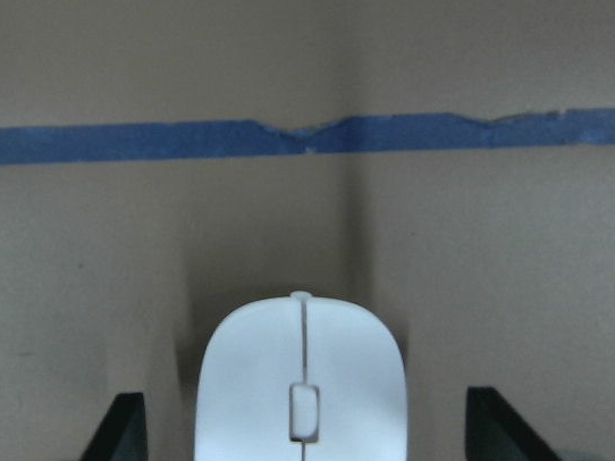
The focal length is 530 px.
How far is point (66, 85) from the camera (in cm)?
14.0
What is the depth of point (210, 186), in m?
0.147
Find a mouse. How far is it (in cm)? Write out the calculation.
Position in the image: (302, 390)
Edges: (199, 387), (405, 387)
Size in pixels = 405 - 199 = 206 px
Actual size ≈ 5.6 cm
Depth = focal length × actual size / size in pixels = 530 × 5.6 / 206 = 14.4 cm
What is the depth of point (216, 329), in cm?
15.7
